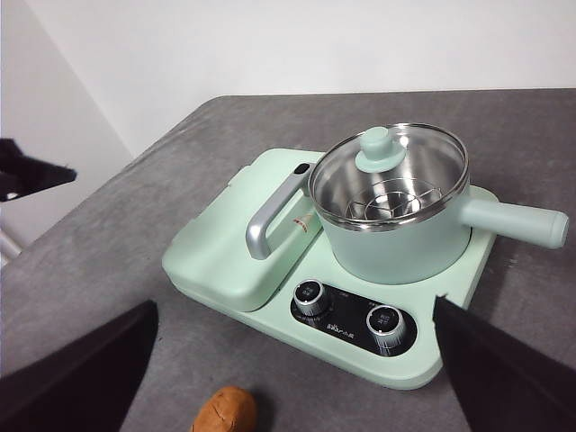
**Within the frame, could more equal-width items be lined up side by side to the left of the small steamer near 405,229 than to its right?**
yes

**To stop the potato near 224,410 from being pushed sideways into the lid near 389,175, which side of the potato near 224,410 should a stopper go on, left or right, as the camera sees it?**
right

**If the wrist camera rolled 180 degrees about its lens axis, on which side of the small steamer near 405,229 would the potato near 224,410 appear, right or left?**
right

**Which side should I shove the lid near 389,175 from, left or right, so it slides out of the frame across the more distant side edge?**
right

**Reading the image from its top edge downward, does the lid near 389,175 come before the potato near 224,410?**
yes

